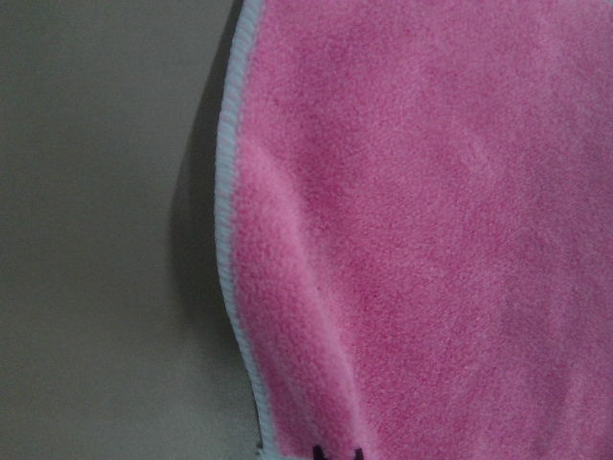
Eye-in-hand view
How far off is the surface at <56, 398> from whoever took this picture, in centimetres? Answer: 14.4 cm
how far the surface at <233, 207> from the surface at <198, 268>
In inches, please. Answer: 1.0 in
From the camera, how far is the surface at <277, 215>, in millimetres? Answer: 149 mm
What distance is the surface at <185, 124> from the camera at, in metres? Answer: 0.150 m
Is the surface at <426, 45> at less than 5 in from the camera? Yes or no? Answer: no
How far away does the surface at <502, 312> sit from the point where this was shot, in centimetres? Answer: 19.1 cm
